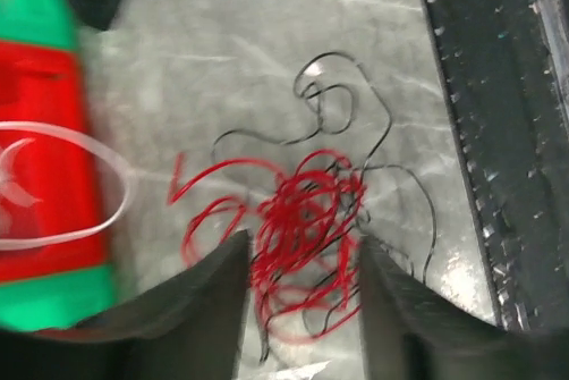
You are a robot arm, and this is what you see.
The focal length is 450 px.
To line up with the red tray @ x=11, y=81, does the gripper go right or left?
Left
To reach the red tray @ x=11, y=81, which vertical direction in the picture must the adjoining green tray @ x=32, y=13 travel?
Down
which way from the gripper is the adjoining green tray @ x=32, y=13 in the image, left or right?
Left
